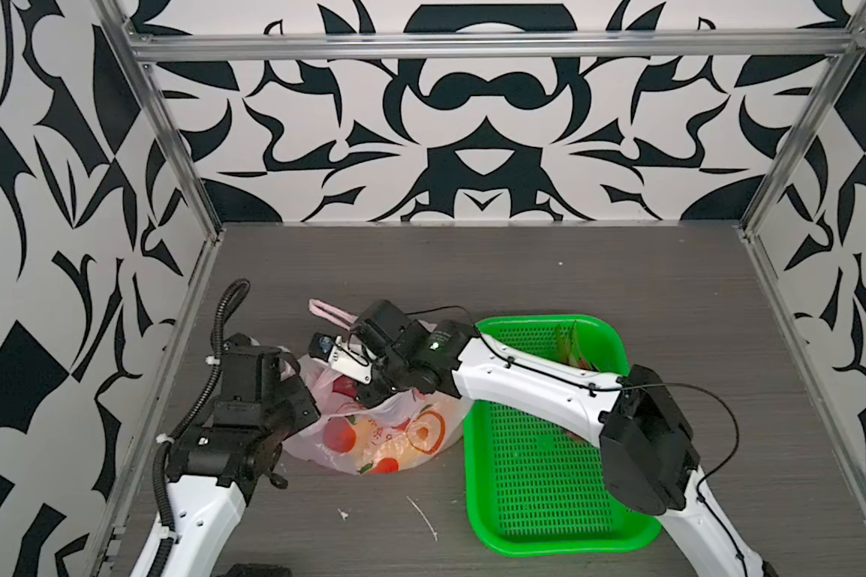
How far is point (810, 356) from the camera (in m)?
1.09
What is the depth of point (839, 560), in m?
0.81
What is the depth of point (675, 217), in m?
1.29
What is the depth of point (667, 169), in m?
1.20
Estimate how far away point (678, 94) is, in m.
1.06
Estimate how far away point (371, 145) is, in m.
1.14
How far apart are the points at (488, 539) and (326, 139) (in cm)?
79.0
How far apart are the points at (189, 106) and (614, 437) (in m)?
0.96
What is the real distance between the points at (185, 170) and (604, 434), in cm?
99.1
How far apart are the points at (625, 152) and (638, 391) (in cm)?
73.8
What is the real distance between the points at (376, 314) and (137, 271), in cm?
57.8
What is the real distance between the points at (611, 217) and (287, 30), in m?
0.77
